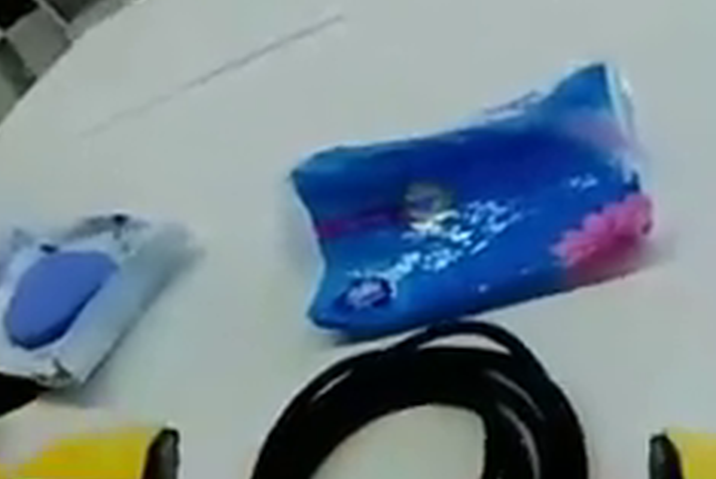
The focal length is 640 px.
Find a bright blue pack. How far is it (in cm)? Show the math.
Position in the image: (479, 199)
Endpoints: (320, 261), (639, 158)
Size in the image = √((639 - 320)² + (261 - 158)²) = 335 px
Physical size ≈ 12.8 cm
Distance from the camera = focal length · physical size / size in the image = 640 · 12.8 / 335 = 24.5 cm
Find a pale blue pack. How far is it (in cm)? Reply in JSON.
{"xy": [65, 288], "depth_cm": 34.2}
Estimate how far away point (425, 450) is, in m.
0.18
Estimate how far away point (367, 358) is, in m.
0.20
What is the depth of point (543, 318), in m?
0.20
